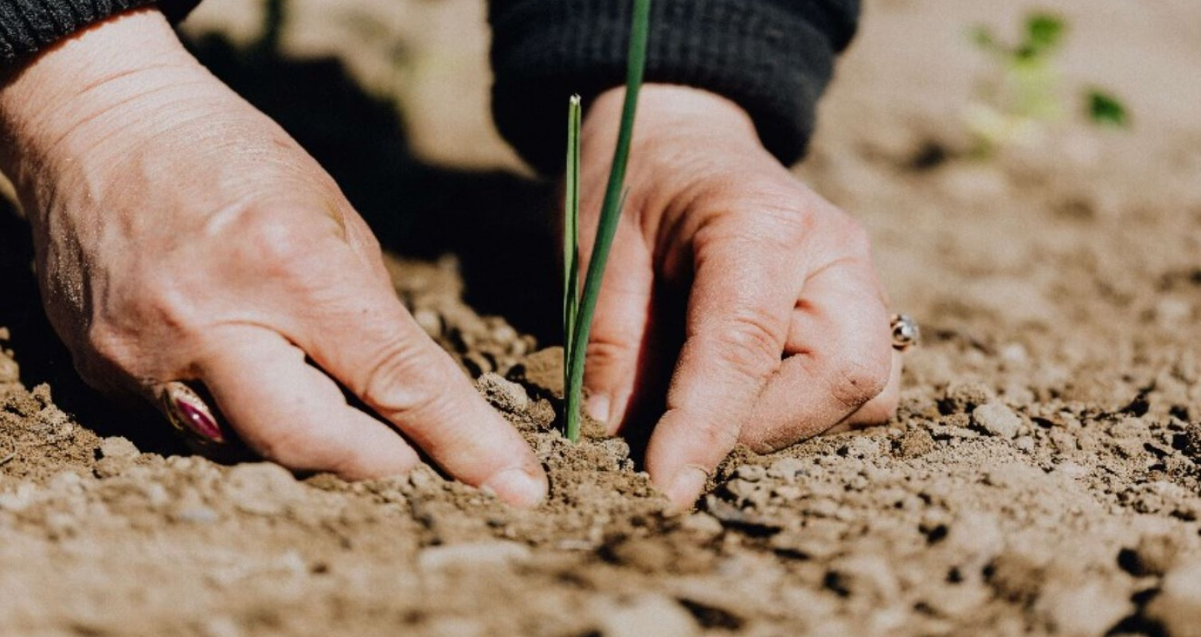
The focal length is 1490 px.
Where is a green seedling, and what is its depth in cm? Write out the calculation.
Location: (1030, 87)
Endpoints: (976, 95), (1116, 97)
Size in pixels = √((1116 - 976)² + (97 - 95)²) = 140 px
True size ≈ 6.3 cm
Distance from the camera = focal length × true size / size in pixels = 1490 × 6.3 / 140 = 67.0 cm
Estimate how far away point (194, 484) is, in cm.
32.9
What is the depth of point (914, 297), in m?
0.554
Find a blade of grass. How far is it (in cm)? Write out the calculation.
Location: (571, 236)
Endpoints: (566, 385), (576, 95)
Size in pixels = √((576 - 566)² + (385 - 95)²) = 290 px
True size ≈ 6.9 cm
Distance from the camera = focal length × true size / size in pixels = 1490 × 6.9 / 290 = 35.5 cm
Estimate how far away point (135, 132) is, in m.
0.368
